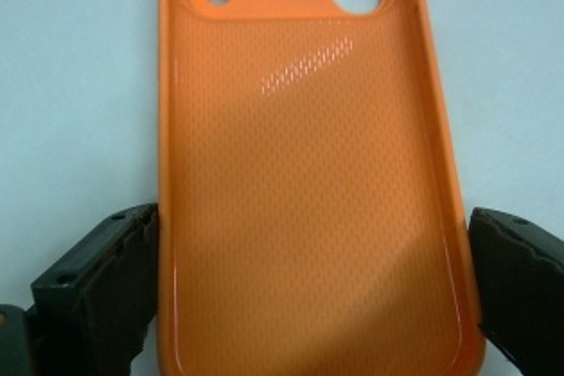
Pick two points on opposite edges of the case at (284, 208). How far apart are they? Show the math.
Actual size: about 7.2 cm
Edges: (160, 208), (462, 208)
Apparent size = 462 - 160 = 302 px
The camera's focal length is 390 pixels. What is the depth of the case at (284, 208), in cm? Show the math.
Depth = focal length * actual size / apparent size = 390 * 7.2 / 302 = 9.3 cm
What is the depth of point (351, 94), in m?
0.103
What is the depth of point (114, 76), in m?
0.122
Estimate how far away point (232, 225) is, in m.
0.095
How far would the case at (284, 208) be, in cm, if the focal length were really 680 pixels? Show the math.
Depth = focal length * actual size / apparent size = 680 * 7.2 / 302 = 16.2 cm
